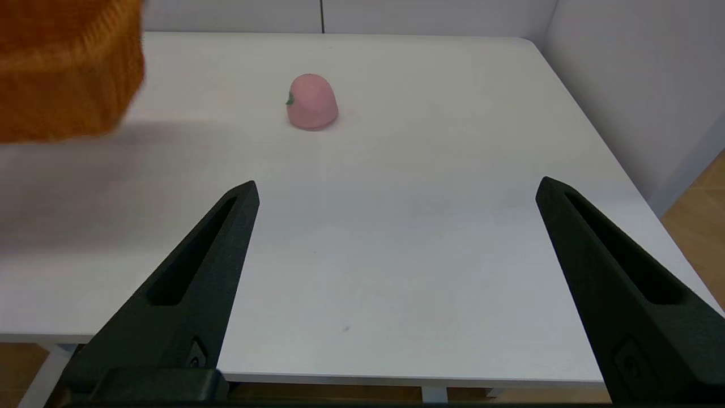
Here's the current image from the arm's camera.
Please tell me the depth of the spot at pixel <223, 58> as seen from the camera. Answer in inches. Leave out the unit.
24
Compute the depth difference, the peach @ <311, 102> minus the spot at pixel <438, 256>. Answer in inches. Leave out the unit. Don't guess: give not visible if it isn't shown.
5
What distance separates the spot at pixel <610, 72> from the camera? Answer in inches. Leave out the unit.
19
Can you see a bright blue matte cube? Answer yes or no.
No
